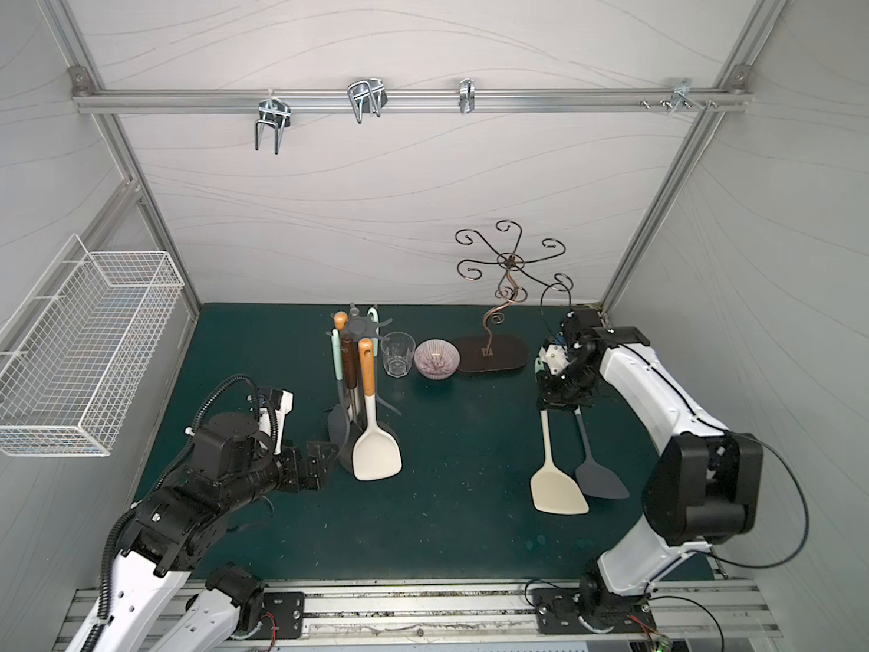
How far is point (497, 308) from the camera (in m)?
0.991
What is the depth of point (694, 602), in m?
0.667
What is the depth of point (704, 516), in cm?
47.4
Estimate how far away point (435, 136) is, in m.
0.908
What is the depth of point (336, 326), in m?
0.657
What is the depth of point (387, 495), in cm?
89.1
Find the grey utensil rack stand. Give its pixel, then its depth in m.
(360, 327), 0.648 m
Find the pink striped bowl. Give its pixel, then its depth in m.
(437, 359), 1.101 m
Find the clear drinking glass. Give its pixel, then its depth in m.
(397, 347), 1.085 m
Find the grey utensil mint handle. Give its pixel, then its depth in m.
(338, 414), 0.885 m
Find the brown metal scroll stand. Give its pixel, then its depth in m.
(487, 352), 1.111 m
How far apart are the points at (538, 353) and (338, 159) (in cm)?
59.8
